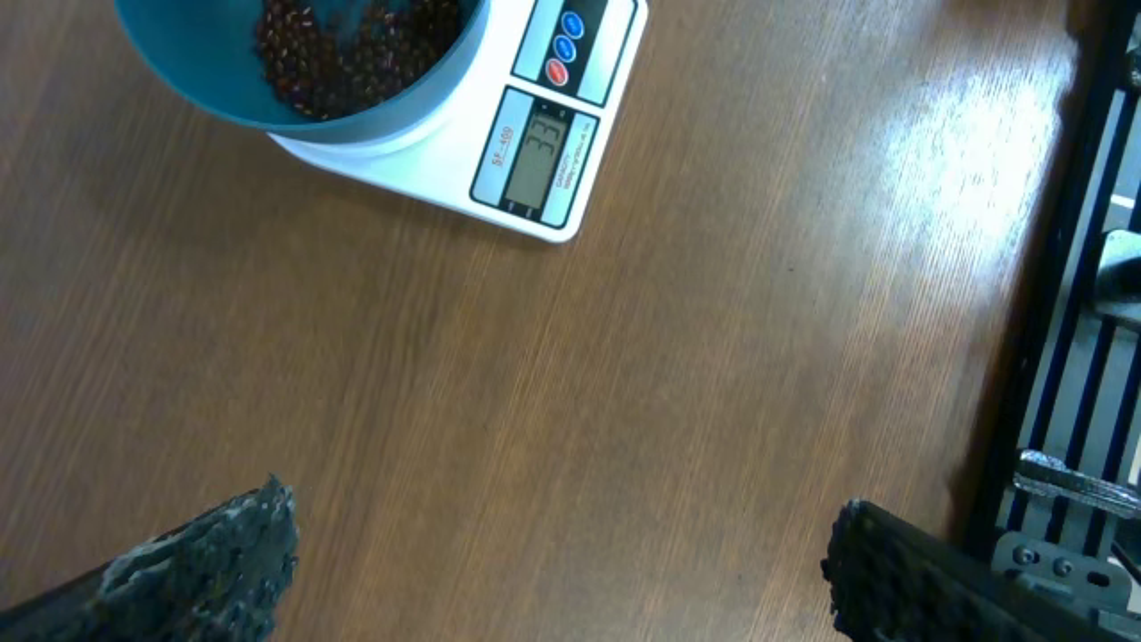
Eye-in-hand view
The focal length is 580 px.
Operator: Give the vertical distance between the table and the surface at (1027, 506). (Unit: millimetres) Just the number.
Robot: 17
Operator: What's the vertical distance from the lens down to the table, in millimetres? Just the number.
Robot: 332
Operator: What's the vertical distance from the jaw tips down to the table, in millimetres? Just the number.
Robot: 235
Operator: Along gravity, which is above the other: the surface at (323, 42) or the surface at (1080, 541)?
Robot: surface at (323, 42)
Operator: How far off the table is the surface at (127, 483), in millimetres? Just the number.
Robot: 0
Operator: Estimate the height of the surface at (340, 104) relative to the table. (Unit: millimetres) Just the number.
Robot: 43
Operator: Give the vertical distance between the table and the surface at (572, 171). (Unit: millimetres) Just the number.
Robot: 16
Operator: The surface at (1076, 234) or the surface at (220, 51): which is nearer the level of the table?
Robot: surface at (1076, 234)
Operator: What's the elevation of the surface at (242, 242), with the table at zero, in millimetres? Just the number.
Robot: 0
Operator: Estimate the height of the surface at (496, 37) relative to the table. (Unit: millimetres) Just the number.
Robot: 24
